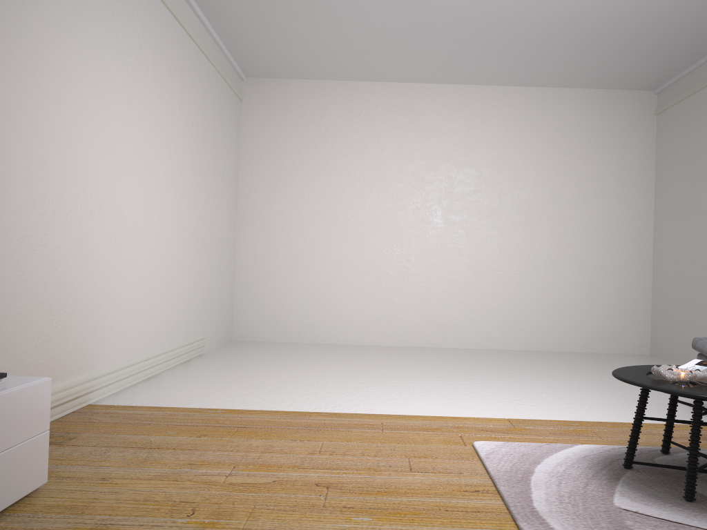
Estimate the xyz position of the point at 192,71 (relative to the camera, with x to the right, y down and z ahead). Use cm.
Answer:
(-168, -176, 554)

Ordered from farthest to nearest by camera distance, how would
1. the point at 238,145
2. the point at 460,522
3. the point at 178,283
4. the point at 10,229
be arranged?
the point at 238,145, the point at 178,283, the point at 10,229, the point at 460,522

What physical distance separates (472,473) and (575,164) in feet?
18.4

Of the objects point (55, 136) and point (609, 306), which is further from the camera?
point (609, 306)

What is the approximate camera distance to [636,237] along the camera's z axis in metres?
7.43

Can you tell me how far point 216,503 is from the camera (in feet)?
7.33

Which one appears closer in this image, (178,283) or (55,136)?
(55,136)

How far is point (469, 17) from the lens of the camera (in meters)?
5.53

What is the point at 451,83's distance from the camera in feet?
24.4

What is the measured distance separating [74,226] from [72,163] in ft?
1.15

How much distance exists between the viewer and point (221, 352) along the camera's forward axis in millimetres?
6352

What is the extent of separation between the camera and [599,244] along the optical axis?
7.43 metres

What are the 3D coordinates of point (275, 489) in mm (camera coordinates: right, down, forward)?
(-401, 875, 2387)

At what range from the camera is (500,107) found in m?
7.46

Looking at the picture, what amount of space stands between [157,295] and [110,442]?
6.77 feet

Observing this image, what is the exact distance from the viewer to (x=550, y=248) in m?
7.43

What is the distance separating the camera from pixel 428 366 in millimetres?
5823

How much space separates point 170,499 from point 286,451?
2.39 ft

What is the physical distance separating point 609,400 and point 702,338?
30.6 inches

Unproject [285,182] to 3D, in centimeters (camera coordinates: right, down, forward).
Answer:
(-113, -101, 745)

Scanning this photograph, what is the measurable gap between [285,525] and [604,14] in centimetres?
507

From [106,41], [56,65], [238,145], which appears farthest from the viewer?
[238,145]

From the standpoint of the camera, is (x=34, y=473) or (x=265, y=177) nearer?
(x=34, y=473)
